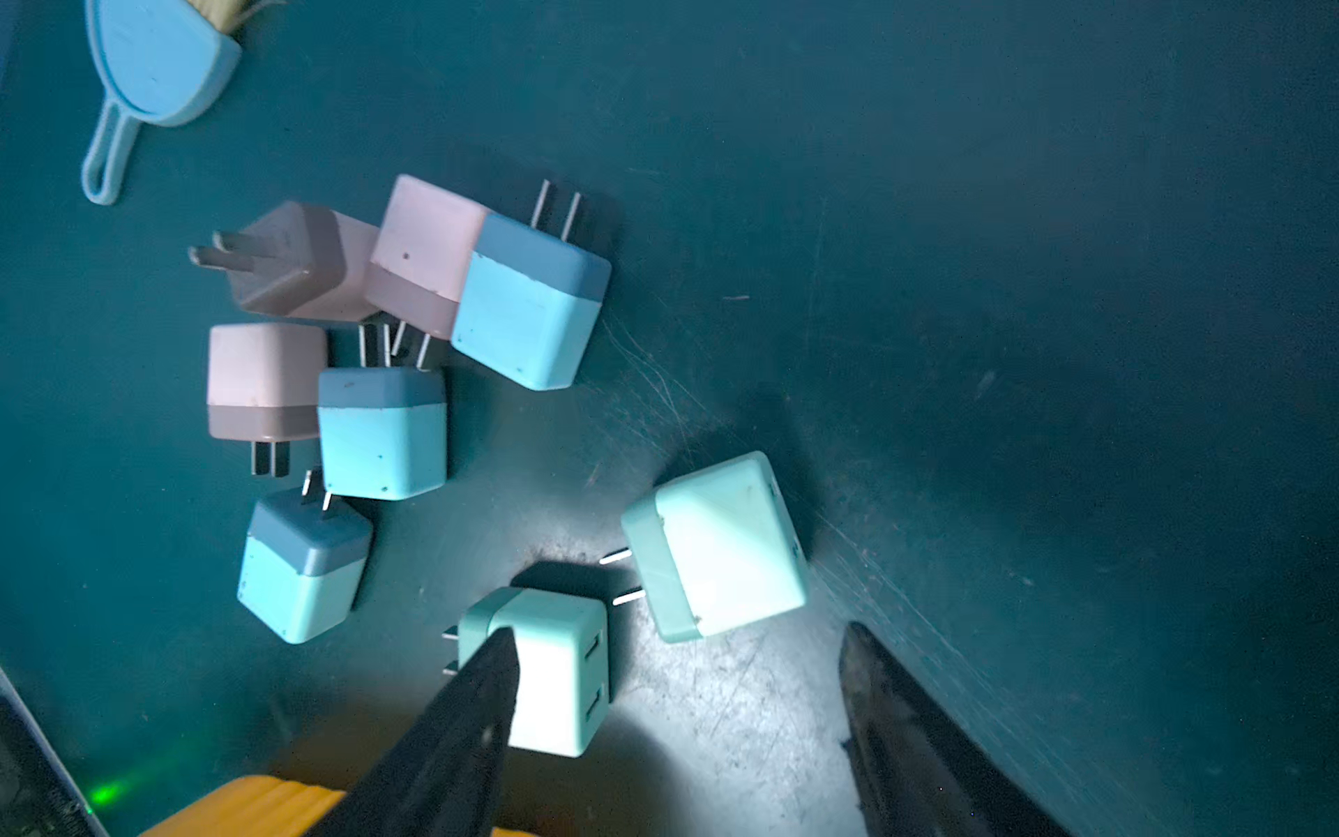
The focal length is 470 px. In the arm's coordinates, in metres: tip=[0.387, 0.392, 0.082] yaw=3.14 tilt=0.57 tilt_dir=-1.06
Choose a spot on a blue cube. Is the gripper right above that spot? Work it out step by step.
Blue cube: at (379, 408)
Going straight down, the gripper lands at: (712, 596)
Gap right in the image ≈ -0.120 m
Gap up in the image ≈ 0.049 m
Image right, in the arm's axes = (cos(yaw), sin(yaw)) = (cos(3.14), sin(3.14)) = (-1.000, 0.002)
Image up, in the arm's axes = (-sin(yaw), cos(yaw)) = (-0.002, -1.000)
Move = gap right × image right + gap up × image up = -0.120 × (-1.000, 0.002) + 0.049 × (-0.002, -1.000) = (0.120, -0.049) m
New position = tip + move = (0.387, 0.392) + (0.120, -0.049) = (0.507, 0.343) m
Distance to move = √(0.120² + (-0.049)²) = 0.130 m
Lined up (within 0.02 m)? 0.130 ≥ 0.02, so no
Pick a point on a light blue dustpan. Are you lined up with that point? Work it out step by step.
Light blue dustpan: at (164, 59)
Going straight down, the gripper lands at: (712, 596)
Gap right in the image ≈ -0.282 m
Gap up in the image ≈ 0.211 m
Image right, in the arm's axes = (cos(yaw), sin(yaw)) = (cos(3.14), sin(3.14)) = (-1.000, 0.002)
Image up, in the arm's axes = (-sin(yaw), cos(yaw)) = (-0.002, -1.000)
Move = gap right × image right + gap up × image up = -0.282 × (-1.000, 0.002) + 0.211 × (-0.002, -1.000) = (0.282, -0.212) m
New position = tip + move = (0.387, 0.392) + (0.282, -0.212) = (0.669, 0.180) m
Distance to move = √(0.282² + (-0.212)²) = 0.353 m
Lined up (within 0.02 m)? 0.353 ≥ 0.02, so no
